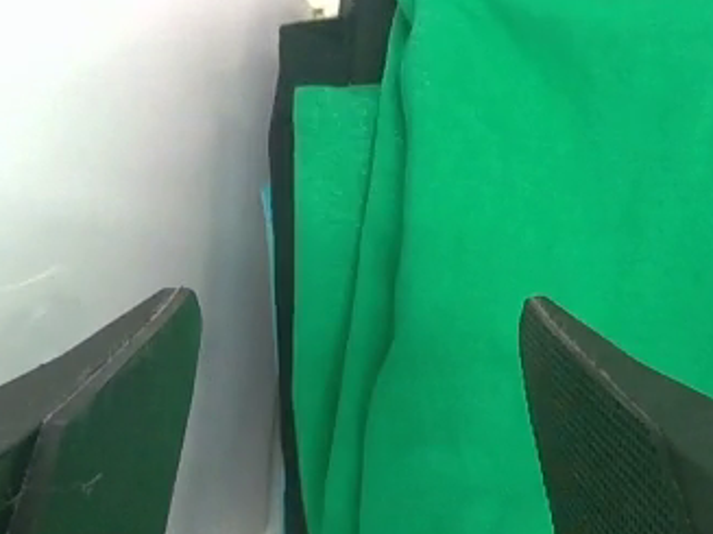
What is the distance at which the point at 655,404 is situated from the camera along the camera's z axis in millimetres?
94

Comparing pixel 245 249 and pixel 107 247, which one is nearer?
pixel 107 247

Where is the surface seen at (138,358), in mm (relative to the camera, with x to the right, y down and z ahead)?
(-29, 12, 115)

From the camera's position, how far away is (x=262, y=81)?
0.30 meters

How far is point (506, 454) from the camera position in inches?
8.19

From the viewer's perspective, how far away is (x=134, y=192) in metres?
0.22

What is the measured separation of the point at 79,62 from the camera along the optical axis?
19.0cm

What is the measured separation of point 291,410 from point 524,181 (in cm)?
9.0

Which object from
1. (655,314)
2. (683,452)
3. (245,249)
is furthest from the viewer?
(245,249)

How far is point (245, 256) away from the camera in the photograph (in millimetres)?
292

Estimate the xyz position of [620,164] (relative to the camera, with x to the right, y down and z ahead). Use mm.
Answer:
(66, -26, 211)

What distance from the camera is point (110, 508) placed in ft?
0.34

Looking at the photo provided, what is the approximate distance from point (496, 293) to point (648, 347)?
0.04 meters

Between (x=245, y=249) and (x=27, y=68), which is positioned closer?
(x=27, y=68)

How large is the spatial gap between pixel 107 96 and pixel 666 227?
13.8cm

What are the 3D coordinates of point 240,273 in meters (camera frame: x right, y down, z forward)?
(-0.039, 0.002, 0.290)

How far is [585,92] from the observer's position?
0.705 ft

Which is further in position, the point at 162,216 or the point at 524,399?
the point at 162,216

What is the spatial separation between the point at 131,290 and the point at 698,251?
14.0 centimetres

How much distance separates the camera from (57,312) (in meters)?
0.19

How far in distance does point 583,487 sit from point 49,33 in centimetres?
13.9

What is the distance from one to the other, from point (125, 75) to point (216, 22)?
0.194ft

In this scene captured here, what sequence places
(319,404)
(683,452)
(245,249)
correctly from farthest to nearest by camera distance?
(245,249), (319,404), (683,452)
